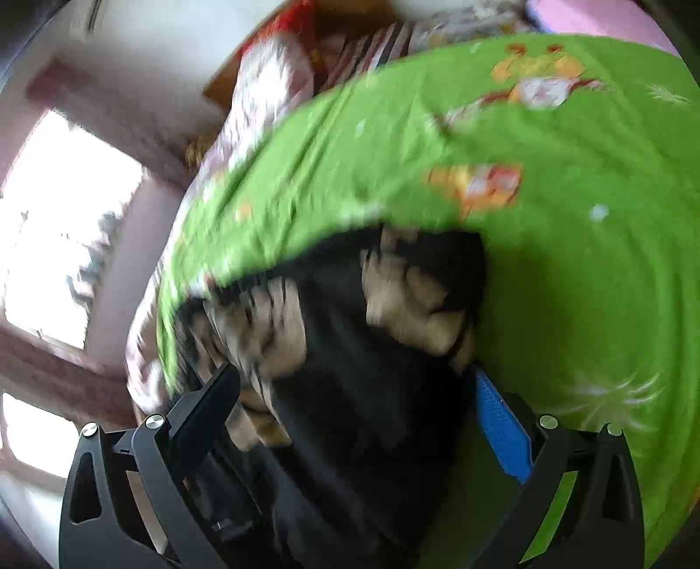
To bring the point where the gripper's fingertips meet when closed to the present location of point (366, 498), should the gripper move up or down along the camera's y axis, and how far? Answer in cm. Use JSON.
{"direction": "down", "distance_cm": 4.4}

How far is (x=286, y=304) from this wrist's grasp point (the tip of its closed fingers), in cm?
4.8

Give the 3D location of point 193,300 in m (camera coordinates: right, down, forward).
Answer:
(-0.145, 0.010, 0.218)

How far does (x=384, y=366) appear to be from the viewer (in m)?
0.100

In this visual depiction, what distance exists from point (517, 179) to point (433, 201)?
0.055 metres

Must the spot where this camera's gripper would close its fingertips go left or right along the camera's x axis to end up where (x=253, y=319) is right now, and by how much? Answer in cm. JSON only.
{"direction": "left", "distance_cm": 5.9}

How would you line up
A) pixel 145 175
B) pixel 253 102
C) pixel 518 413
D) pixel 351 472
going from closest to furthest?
pixel 518 413 < pixel 351 472 < pixel 253 102 < pixel 145 175

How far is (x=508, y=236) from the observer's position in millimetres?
118

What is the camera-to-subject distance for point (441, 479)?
0.087 metres

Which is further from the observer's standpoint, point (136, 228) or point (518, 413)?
point (136, 228)

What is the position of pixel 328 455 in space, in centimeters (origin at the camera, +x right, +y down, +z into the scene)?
(-0.9, 6.6, 9.3)

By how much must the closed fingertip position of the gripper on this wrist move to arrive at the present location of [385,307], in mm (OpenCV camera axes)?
(13, -29, -21)

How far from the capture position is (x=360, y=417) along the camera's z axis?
98 mm

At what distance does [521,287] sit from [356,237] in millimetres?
88

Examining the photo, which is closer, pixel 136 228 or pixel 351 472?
pixel 351 472

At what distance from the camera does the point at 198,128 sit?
69.13 inches

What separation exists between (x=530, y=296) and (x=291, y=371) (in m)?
0.115

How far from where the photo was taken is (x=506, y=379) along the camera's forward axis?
97 mm

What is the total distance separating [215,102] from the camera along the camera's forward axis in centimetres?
149.0

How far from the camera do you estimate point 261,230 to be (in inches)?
11.43

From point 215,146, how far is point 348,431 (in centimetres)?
162.1

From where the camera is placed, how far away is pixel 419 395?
0.092 meters

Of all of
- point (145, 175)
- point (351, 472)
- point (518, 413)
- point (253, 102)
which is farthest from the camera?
point (145, 175)

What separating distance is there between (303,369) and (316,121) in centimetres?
34.1

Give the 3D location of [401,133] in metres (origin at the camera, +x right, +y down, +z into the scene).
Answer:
(0.044, -0.136, 0.205)

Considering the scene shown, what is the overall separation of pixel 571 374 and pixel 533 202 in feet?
0.287

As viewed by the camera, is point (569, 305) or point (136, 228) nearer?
point (569, 305)
